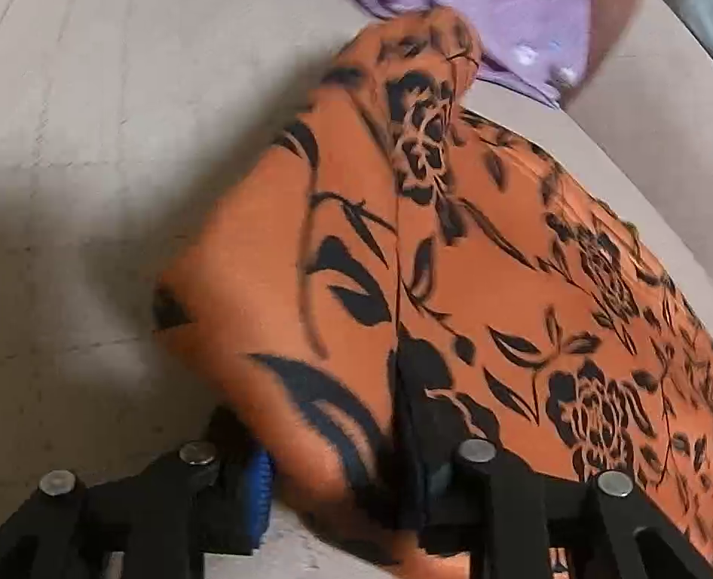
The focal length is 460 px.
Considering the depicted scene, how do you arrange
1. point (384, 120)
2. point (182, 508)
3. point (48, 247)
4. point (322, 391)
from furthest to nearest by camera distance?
point (384, 120), point (48, 247), point (322, 391), point (182, 508)

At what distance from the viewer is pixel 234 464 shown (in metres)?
0.080

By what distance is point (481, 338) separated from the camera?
0.183 metres

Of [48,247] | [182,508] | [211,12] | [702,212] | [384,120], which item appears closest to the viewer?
[182,508]

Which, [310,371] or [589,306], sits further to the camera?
[589,306]

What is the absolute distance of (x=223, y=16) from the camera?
0.746 ft

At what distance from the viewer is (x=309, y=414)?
0.270 ft

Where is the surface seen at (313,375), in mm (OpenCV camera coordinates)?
(-8, 16, 85)

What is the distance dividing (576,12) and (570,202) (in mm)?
320

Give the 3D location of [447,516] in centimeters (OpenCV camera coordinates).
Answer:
(1.6, 3.8, 7.1)

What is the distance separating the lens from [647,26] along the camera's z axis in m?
0.429

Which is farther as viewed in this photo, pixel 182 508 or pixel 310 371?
pixel 310 371

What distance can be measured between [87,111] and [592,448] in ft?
0.874

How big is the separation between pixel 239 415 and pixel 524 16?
19.07 inches

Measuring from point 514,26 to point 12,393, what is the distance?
0.483 meters

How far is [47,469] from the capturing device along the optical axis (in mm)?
98

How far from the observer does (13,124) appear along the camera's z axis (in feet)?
0.437

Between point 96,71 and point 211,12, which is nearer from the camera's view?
point 96,71

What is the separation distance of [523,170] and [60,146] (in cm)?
25.3

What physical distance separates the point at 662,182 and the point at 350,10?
47.6 centimetres

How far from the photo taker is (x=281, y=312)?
0.086 meters

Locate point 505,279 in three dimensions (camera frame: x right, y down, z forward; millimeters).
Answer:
(69, -4, 208)

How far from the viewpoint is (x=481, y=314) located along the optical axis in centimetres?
19.0
